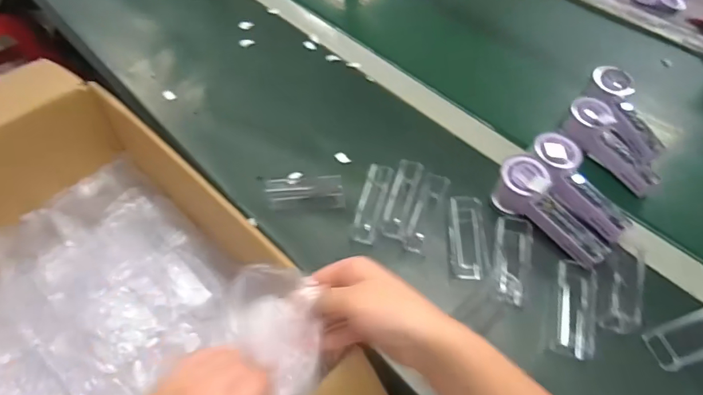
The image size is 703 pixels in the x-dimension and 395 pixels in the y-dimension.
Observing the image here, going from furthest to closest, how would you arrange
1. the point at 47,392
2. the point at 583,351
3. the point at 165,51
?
the point at 165,51 → the point at 47,392 → the point at 583,351

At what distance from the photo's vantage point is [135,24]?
0.816m

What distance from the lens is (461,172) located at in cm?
59.7

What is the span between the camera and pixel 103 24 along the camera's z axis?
809 millimetres

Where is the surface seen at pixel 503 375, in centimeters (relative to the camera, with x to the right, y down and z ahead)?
(10.5, 12.2, 30.5)

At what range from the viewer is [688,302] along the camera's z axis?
0.501 metres

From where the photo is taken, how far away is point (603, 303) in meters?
0.476

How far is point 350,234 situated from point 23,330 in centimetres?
41.4

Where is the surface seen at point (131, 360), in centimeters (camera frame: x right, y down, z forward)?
(-26.0, 19.3, 52.4)

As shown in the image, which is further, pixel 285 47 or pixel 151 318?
pixel 285 47

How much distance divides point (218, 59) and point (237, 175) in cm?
25.7

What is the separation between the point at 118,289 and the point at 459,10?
0.802 m

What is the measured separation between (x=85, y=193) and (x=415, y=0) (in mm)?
748

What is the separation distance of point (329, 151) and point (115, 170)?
0.352m

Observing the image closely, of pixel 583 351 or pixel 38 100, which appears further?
pixel 38 100

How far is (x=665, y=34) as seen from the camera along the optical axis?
0.782 meters

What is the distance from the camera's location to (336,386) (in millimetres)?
387

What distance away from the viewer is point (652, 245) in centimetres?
52.3

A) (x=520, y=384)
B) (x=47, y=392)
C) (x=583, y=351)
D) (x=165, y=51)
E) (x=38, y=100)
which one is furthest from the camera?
(x=165, y=51)

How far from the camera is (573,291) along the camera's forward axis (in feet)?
1.618

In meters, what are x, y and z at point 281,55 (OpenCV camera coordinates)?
(-0.119, -0.240, 0.750)

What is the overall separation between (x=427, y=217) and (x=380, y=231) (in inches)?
2.56

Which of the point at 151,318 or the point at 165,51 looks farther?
the point at 165,51
